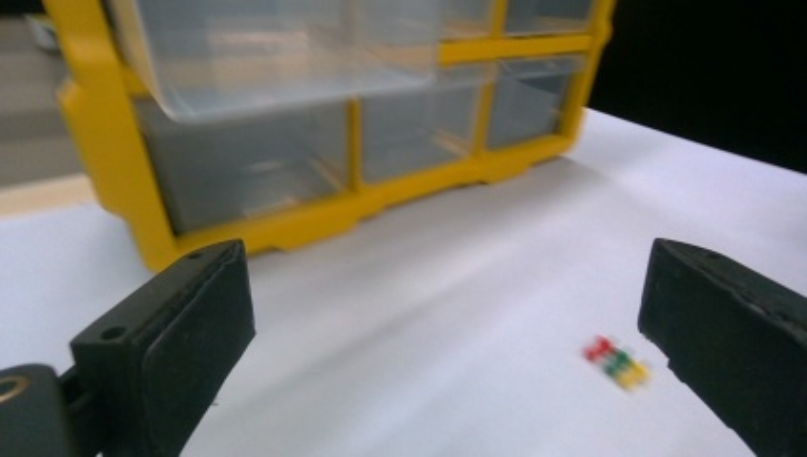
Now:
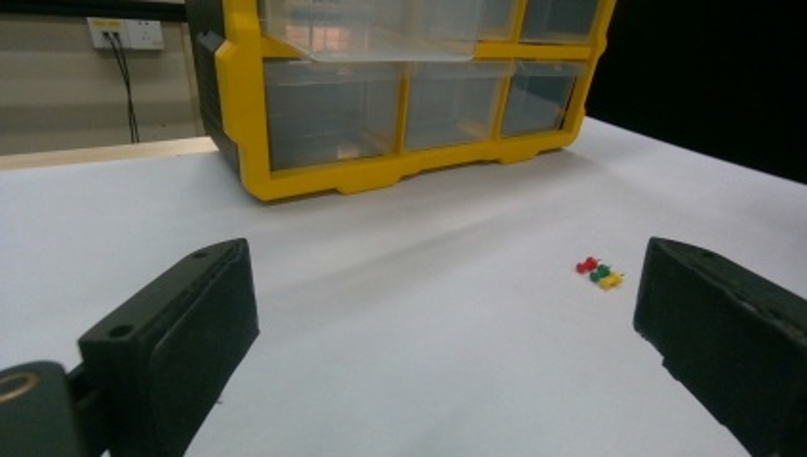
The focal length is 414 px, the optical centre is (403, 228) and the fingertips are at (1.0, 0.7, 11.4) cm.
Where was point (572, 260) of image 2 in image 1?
[579, 340]
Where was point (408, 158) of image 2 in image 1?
[366, 196]
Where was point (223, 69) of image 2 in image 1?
[73, 122]
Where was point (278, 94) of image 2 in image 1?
[169, 139]
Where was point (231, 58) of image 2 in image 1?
[79, 106]
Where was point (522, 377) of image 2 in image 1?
out of view
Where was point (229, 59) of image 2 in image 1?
[77, 109]
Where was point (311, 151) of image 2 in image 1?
[234, 201]
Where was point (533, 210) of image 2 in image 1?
[527, 256]
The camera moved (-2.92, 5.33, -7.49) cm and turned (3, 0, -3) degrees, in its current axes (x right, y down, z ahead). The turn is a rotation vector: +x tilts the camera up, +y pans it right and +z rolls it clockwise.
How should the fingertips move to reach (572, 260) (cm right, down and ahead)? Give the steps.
In image 1: (579, 340)
Lens distortion: small
Without the rotation = (579, 340) rotated by (-3, 0, 3) degrees = (575, 373)
Shift in y = 373 - 260 = 113 px
Pixels from centre = 373 - 228 = 145 px
Depth = (focal length × move down - pixels from centre × move ahead) / shift = (414 × 5.33 - 145 × (-7.49)) / 113 = (2206.62 - (-1086.05)) / 113 = 3292.67 / 113 = 29.1 cm
Right of the camera = (x - centre x) × depth / focal length = (572 - 403) × 29.1 / 414 = 11.9 cm
Down from the camera = (y - centre y) × depth / focal length = (260 - 228) × 29.1 / 414 = 2.2 cm
From the fingertips = (right, down, depth) - fingertips = (11.9, 2.2, 29.1) - (1.0, 0.7, 11.4) = (10.9, 1.5, 17.7) cm
Would the fingertips close on that exact spot? no
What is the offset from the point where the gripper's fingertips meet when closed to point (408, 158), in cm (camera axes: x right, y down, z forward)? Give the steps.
In image 1: (366, 196)
Lens distortion: small
Without the rotation = (366, 196) rotated by (-3, 0, 3) degrees = (367, 216)
Shift in y = 216 - 158 = 58 px
Pixels from centre = 216 - 228 = -12 px
Depth = (focal length × move down - pixels from centre × move ahead) / shift = (414 × 5.33 - (-12) × (-7.49)) / 58 = (2206.62 - 89.88) / 58 = 2116.74 / 58 = 36.5 cm
Right of the camera = (x - centre x) × depth / focal length = (408 - 403) × 36.5 / 414 = 0.4 cm
Down from the camera = (y - centre y) × depth / focal length = (158 - 228) × 36.5 / 414 = -6.2 cm
From the fingertips = (right, down, depth) - fingertips = (0.4, -6.2, 36.5) - (1.0, 0.7, 11.4) = (-0.6, -6.9, 25.1) cm
Would the fingertips close on that exact spot? no
